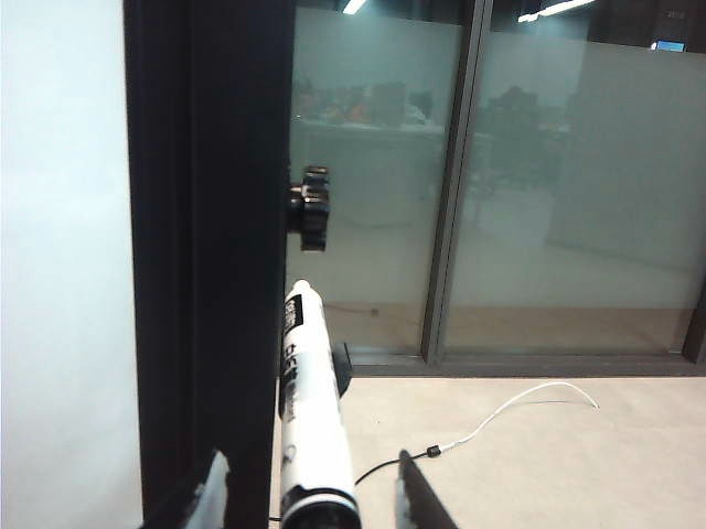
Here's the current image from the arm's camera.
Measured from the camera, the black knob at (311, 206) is 123 mm away.
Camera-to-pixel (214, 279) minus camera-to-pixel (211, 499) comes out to 30 mm.
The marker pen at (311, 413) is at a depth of 117 mm.
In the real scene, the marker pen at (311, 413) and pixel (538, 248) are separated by 1703 mm, point to point.
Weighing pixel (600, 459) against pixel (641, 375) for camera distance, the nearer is pixel (600, 459).
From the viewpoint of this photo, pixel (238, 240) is 115 mm away.
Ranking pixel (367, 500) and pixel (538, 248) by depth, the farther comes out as pixel (538, 248).
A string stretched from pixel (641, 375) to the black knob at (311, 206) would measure 2145 mm.
